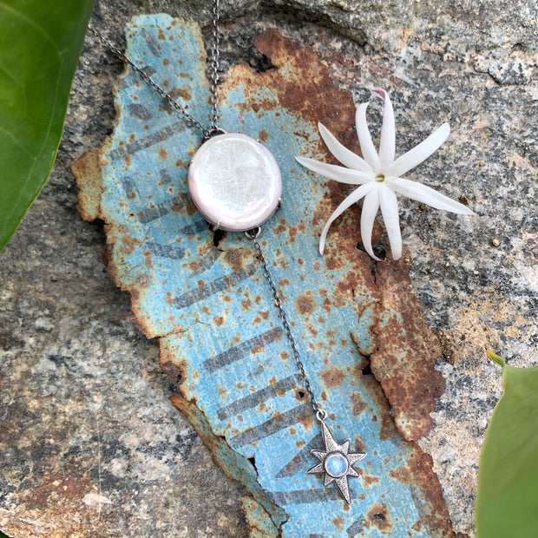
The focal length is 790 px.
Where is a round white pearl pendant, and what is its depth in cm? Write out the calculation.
Position in the image: (234, 182)
Endpoints: (213, 136), (255, 226)
Apparent span = √((255 − 213)² + (226 − 136)²) = 99 px
True span ≈ 2.2 cm
Distance = focal length × true span / apparent span = 790 × 2.2 / 99 = 17.6 cm
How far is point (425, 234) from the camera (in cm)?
17.9
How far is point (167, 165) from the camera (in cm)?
17.7
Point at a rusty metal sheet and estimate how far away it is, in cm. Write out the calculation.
Position in the image: (239, 306)
Endpoints: (144, 16), (374, 536)
Apparent span = √((374 − 144)² + (536 − 16)²) = 569 px
True span ≈ 12.7 cm
Distance = focal length × true span / apparent span = 790 × 12.7 / 569 = 17.6 cm
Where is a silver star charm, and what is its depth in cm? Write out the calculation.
Position in the image: (336, 462)
Endpoints: (323, 422), (349, 503)
Apparent span = √((349 − 323)² + (503 − 422)²) = 85 px
True span ≈ 1.9 cm
Distance = focal length × true span / apparent span = 790 × 1.9 / 85 = 17.7 cm
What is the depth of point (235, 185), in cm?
17.4
